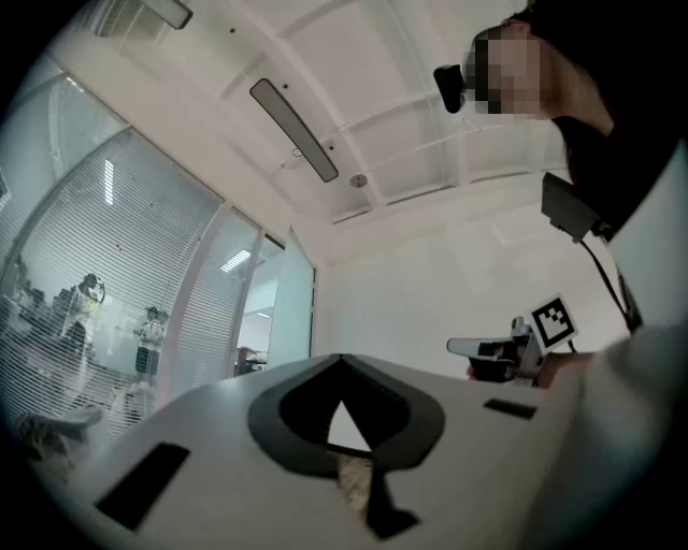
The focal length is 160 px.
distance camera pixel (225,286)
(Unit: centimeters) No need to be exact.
roughly 109 centimeters
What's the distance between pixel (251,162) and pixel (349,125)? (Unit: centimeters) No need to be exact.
roughly 131 centimeters
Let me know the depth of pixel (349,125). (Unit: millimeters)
roughly 1616 millimeters
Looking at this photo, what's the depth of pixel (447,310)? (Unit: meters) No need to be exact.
roughly 1.49 meters
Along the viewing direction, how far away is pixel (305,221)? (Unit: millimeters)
roughly 2341 millimeters
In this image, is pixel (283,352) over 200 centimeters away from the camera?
nope
